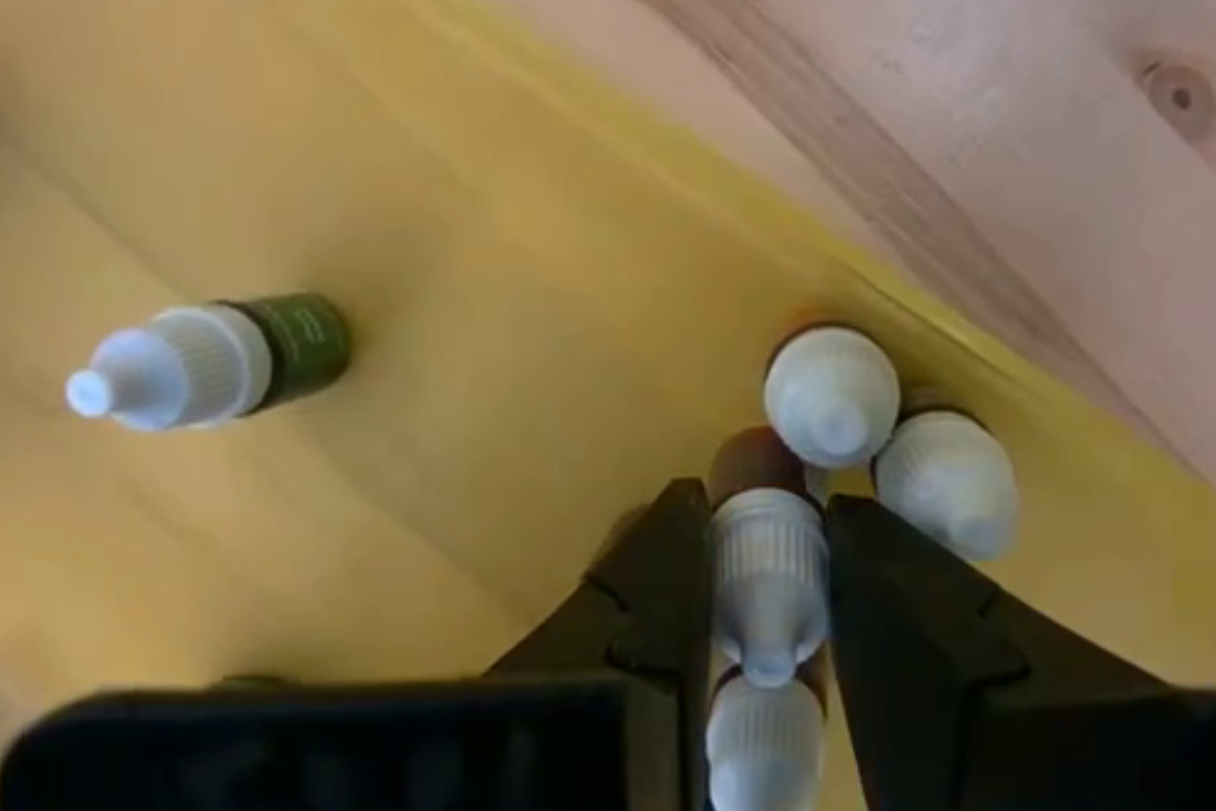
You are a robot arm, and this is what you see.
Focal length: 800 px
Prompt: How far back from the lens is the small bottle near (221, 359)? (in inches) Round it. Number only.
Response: 4

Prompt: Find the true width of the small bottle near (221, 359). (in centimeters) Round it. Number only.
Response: 2

